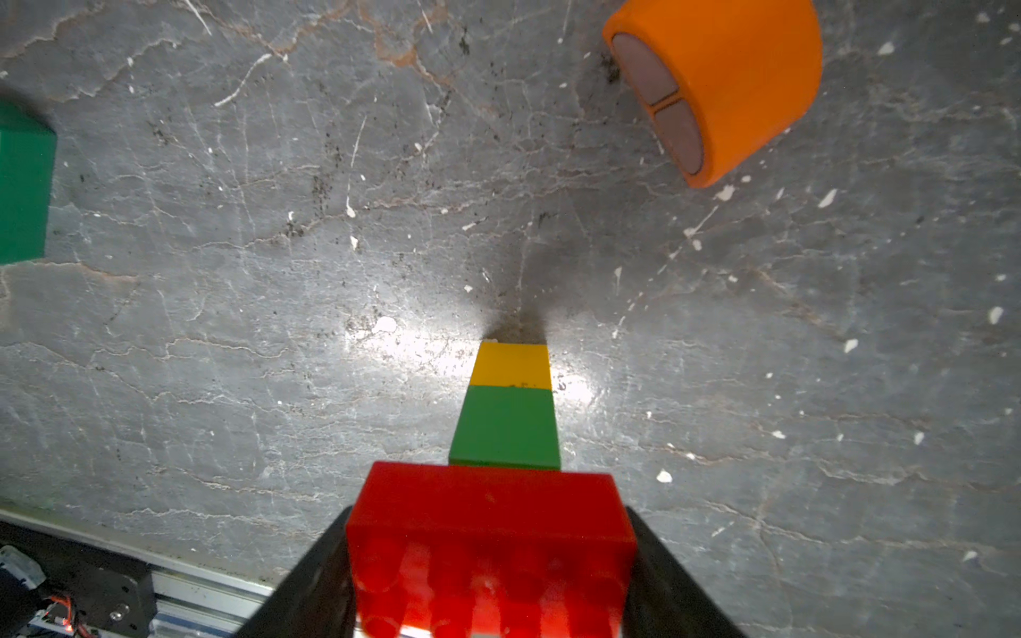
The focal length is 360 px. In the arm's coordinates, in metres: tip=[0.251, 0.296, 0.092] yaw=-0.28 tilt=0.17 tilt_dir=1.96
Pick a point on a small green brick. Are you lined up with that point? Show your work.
Small green brick: pixel (505, 435)
Going straight down, the gripper lands at: (494, 523)
Gap right in the image: about 0.002 m
Gap up in the image: about 0.012 m
Image right, in the arm's axes = (cos(yaw), sin(yaw)) = (cos(-0.28), sin(-0.28)) = (0.961, -0.276)
Image up, in the arm's axes = (-sin(yaw), cos(yaw)) = (0.276, 0.961)
Move = gap right * image right + gap up * image up = 0.002 * (0.961, -0.276) + 0.012 * (0.276, 0.961) = (0.005, 0.011) m
Target = tip + move = (0.251, 0.296) + (0.005, 0.011) = (0.256, 0.307) m
Distance to move = sqrt(0.005^2 + 0.011^2) = 0.012 m
Lined up (within 0.02 m)? 0.012 < 0.02, so yes
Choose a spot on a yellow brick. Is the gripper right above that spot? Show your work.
Yellow brick: pixel (508, 364)
Going straight down, the gripper lands at: (494, 523)
Gap right in the image: about -0.001 m
Gap up in the image: about 0.014 m
Image right, in the arm's axes = (cos(yaw), sin(yaw)) = (cos(-0.28), sin(-0.28)) = (0.961, -0.276)
Image up, in the arm's axes = (-sin(yaw), cos(yaw)) = (0.276, 0.961)
Move = gap right * image right + gap up * image up = -0.001 * (0.961, -0.276) + 0.014 * (0.276, 0.961) = (0.003, 0.014) m
Target = tip + move = (0.251, 0.296) + (0.003, 0.014) = (0.254, 0.310) m
Distance to move = sqrt(0.003^2 + 0.014^2) = 0.014 m
Lined up (within 0.02 m)? 0.014 < 0.02, so yes
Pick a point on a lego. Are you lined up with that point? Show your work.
Lego: pixel (484, 550)
Going straight down, the gripper lands at: (494, 523)
Gap right in the image: about -0.001 m
Gap up in the image: about 0.009 m (as if seen from straight overhead; perspective puts the point's pixel below the landing spot)
Image right, in the arm's axes = (cos(yaw), sin(yaw)) = (cos(-0.28), sin(-0.28)) = (0.961, -0.276)
Image up, in the arm's axes = (-sin(yaw), cos(yaw)) = (0.276, 0.961)
Move = gap right * image right + gap up * image up = -0.001 * (0.961, -0.276) + 0.009 * (0.276, 0.961) = (0.002, 0.009) m
Target = tip + move = (0.251, 0.296) + (0.002, 0.009) = (0.253, 0.305) m
Distance to move = sqrt(0.002^2 + 0.009^2) = 0.009 m
Lined up (within 0.02 m)? 0.009 < 0.02, so yes
